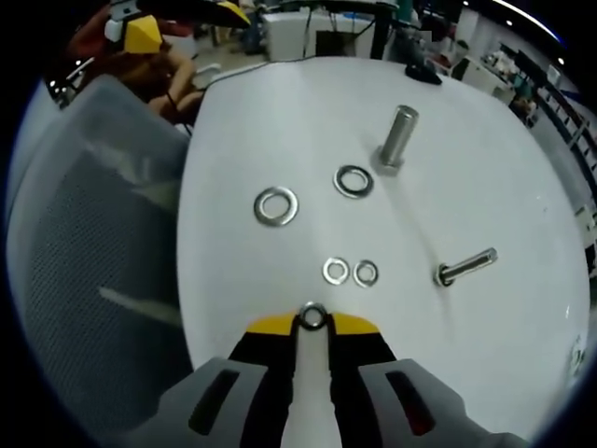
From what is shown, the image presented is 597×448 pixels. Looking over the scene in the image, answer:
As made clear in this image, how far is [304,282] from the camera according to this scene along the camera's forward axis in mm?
134

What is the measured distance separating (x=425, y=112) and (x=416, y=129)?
0.07 m

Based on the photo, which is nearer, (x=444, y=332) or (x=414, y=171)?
(x=444, y=332)

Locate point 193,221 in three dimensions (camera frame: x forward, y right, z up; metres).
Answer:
(0.155, -0.099, 0.006)

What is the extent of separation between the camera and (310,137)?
0.19 meters

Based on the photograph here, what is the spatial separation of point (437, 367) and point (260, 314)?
146 millimetres

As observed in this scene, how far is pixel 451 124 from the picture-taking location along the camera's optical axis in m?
0.23

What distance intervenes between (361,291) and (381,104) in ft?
0.84

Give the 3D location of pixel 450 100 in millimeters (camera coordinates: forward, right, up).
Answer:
(271, 312, 276)

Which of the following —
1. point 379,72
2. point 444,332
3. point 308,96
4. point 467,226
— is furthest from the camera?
point 379,72

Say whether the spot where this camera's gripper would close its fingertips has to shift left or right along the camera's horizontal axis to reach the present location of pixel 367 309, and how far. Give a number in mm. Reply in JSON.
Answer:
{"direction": "right", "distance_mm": 39}

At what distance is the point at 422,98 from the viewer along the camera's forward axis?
0.835 ft

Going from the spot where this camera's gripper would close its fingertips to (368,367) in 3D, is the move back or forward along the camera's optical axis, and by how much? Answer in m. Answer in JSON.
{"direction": "back", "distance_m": 0.066}

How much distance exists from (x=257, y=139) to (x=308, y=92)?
124mm

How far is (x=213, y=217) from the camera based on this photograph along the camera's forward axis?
0.512 feet

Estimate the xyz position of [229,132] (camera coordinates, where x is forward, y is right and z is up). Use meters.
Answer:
(0.204, -0.090, 0.114)

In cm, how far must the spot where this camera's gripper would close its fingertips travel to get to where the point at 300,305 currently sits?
1.2

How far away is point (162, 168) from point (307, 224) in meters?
0.18

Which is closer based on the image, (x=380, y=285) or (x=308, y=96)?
(x=380, y=285)

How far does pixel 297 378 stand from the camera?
4.13 inches

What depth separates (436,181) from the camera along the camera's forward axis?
0.17 m

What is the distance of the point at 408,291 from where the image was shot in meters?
0.13

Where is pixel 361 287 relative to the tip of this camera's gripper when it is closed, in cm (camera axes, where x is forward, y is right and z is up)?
(0.6, 3.5, 2.0)

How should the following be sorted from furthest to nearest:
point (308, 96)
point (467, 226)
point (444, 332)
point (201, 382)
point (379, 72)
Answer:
point (379, 72) → point (308, 96) → point (467, 226) → point (444, 332) → point (201, 382)

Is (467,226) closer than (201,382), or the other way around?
(201,382)

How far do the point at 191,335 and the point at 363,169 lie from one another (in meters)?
0.20

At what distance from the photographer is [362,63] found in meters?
0.32
